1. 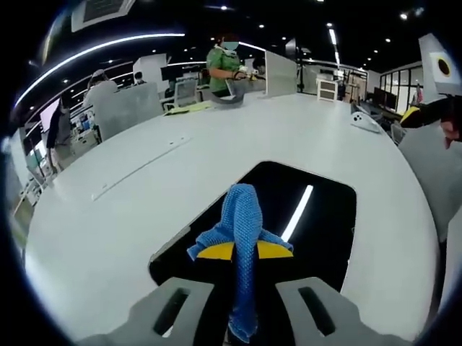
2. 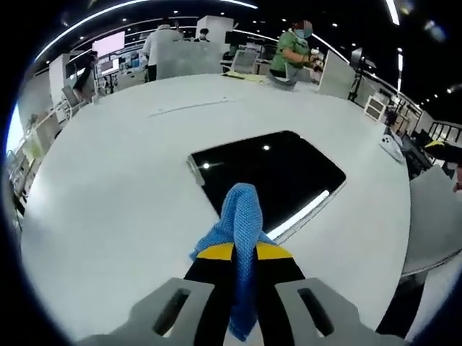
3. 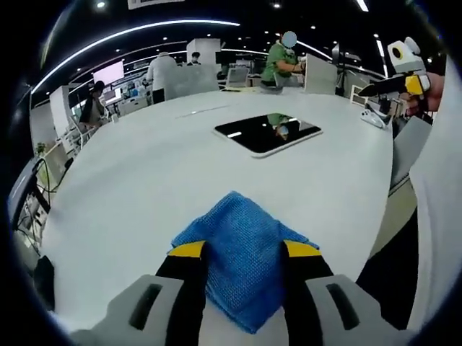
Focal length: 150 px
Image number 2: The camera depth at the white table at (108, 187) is 15.7 centimetres.
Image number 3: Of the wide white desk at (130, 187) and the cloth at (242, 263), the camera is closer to the cloth.
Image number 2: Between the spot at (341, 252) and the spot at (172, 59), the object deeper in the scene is the spot at (172, 59).
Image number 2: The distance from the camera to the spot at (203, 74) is 79.6 centimetres.
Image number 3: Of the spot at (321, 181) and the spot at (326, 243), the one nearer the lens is the spot at (326, 243).
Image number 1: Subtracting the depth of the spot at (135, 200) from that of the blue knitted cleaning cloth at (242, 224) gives -7.7 centimetres.
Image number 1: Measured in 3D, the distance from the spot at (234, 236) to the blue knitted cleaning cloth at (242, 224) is 1.2 centimetres.
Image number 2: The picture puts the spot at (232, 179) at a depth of 19.1 centimetres.
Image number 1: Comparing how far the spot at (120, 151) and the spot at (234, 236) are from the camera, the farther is the spot at (120, 151).
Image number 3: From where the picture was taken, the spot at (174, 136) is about 33.1 centimetres away.
